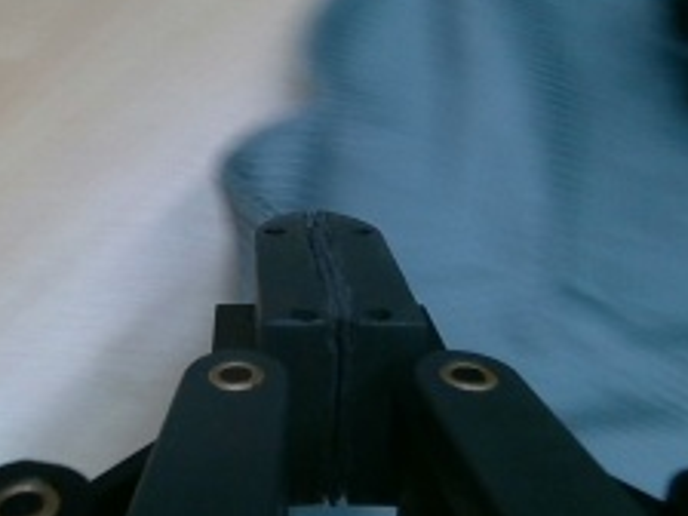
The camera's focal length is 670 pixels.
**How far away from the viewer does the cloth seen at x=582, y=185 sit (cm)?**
19.5 cm

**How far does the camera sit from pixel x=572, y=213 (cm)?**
19.1 cm

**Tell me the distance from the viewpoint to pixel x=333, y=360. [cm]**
8.4 cm

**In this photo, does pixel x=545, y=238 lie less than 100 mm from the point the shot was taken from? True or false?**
false

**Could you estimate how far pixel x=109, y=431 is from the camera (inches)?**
5.7 in

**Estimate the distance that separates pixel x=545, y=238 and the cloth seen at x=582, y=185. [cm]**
2.2 cm

